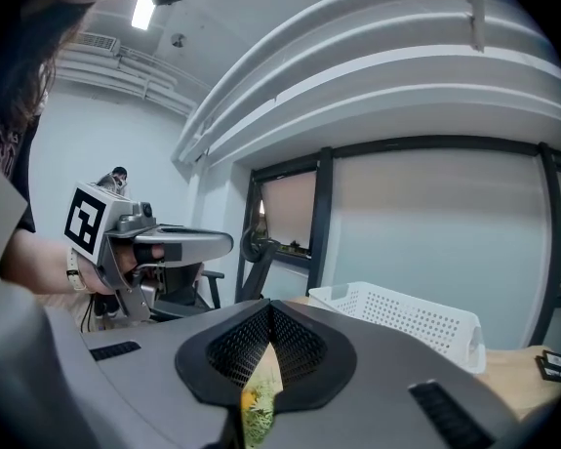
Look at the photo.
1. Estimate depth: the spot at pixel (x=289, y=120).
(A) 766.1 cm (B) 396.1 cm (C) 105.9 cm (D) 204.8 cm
C
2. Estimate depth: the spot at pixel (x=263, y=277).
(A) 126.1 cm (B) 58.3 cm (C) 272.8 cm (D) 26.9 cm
B
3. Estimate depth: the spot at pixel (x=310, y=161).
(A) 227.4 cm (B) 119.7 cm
B
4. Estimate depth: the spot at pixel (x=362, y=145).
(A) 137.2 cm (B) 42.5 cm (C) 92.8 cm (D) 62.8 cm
C
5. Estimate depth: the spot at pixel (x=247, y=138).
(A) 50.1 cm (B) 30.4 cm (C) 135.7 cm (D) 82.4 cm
C
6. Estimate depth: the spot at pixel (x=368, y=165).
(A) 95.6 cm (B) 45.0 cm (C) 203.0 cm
A
